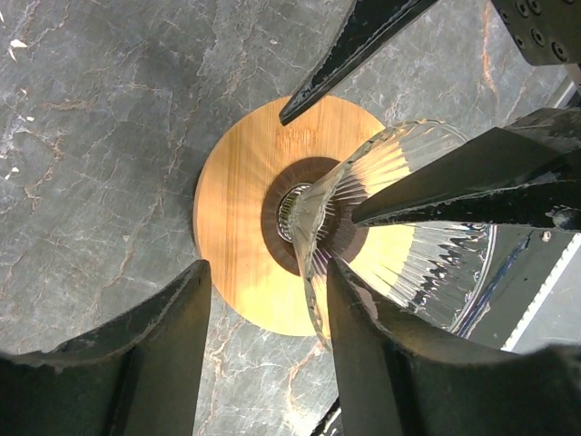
### Find the distance between the surface at (367, 172) and the surface at (565, 132).
A) 4.1 inches
B) 2.3 inches
A)

### Let me know the depth of the surface at (388, 335).
A) 3.1 inches
B) 1.2 inches
C) 5.1 inches
D) 1.9 inches
A)

### I want to know how far the surface at (367, 172) is from the camera.
A) 2.1 inches
B) 1.1 inches
C) 7.9 inches
D) 4.0 inches
C)

### farther from camera: the surface at (563, 145) than the surface at (523, 378)?
A) No
B) Yes
B)

### From the surface at (563, 145), how far is the surface at (388, 335)?
A) 2.4 inches
B) 4.0 inches
C) 1.5 inches
A)

### Checking: how far is the surface at (523, 378) from the surface at (247, 369)?
A) 19.6 inches
B) 10.9 inches
B)

### What is the distance between the camera and the surface at (209, 22)?
A) 2.3 inches
B) 4.9 inches
C) 10.2 inches
C)

